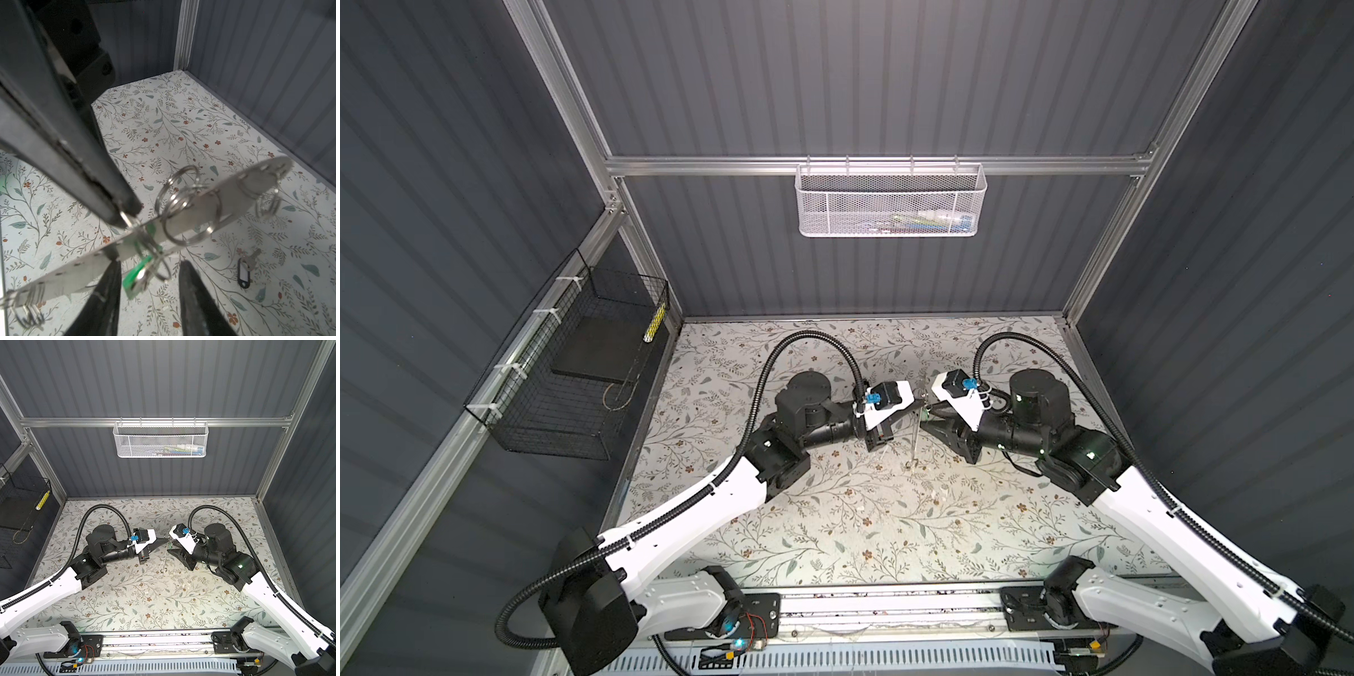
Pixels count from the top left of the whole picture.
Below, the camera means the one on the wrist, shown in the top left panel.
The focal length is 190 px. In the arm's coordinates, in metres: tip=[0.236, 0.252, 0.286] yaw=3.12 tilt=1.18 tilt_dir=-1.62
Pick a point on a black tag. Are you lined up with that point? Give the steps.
Black tag: at (242, 270)
Spot straight below the gripper: (140, 317)
Error right in the picture ≈ 0.188 m
Error up in the picture ≈ 0.063 m
Picture right, in the arm's axes = (cos(yaw), sin(yaw)) = (cos(3.12), sin(3.12)) = (-1.000, 0.022)
Picture up, in the arm's axes = (-sin(yaw), cos(yaw)) = (-0.022, -1.000)
Move = error right * picture right + error up * picture up = 0.188 * (-1.000, 0.022) + 0.063 * (-0.022, -1.000) = (-0.189, -0.059) m
New position = tip + move = (0.236, 0.252) + (-0.189, -0.059) = (0.047, 0.193) m
Length of the move = sqrt((-0.189)^2 + (-0.059)^2) = 0.198 m
Lined up (within 0.02 m)? 0.198 >= 0.02, so no
